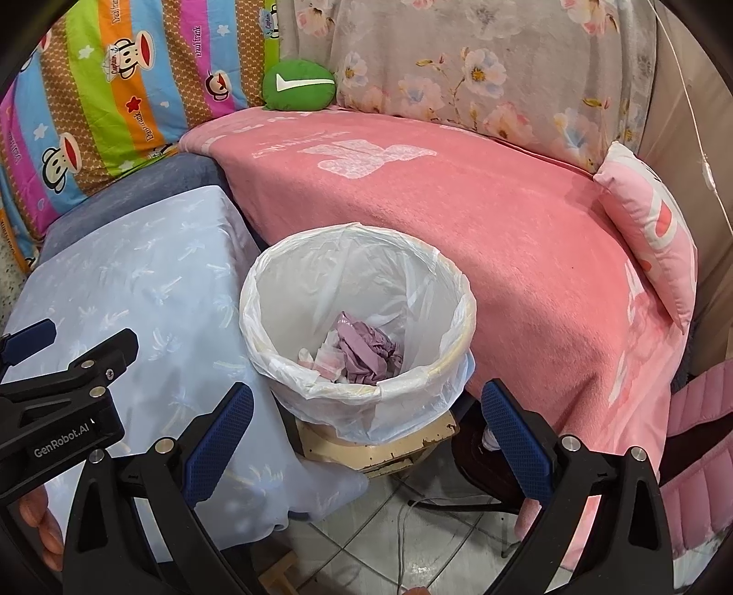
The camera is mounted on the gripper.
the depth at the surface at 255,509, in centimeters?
15.4 cm from the camera.
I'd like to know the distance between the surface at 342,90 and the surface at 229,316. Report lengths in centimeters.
Just about 120.0 cm.
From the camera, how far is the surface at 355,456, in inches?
About 15.8 in from the camera.
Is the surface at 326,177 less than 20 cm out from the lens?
no
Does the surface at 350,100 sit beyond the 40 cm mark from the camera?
yes
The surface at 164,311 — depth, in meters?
About 0.272 m.
